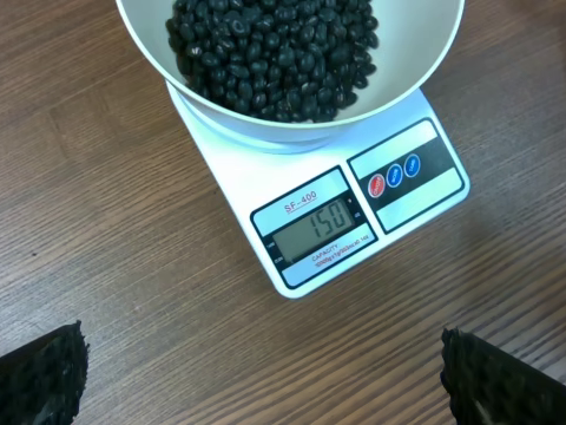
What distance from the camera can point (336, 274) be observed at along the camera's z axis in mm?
247

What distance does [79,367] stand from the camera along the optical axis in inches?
3.59

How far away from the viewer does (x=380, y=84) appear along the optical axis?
228 millimetres

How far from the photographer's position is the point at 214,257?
256 millimetres

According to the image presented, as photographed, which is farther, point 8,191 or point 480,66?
point 480,66

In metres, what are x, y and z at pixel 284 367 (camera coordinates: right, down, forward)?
(0.001, 0.102, 0.250)

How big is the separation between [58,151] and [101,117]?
1.46 inches

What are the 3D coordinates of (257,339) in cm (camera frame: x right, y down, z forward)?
(-1.7, 8.3, 25.1)

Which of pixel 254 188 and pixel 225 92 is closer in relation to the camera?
pixel 225 92

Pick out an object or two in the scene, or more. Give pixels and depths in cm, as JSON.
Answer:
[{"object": "display", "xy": [318, 231], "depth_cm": 24.6}]

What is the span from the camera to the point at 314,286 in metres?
0.24

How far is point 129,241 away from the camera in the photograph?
0.25 meters

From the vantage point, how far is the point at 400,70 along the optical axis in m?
0.21

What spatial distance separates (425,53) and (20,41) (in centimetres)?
27.0

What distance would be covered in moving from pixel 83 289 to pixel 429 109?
0.26 meters

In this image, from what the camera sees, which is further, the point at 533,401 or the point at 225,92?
the point at 225,92

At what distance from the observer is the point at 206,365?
0.805 feet

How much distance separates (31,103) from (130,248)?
123 mm
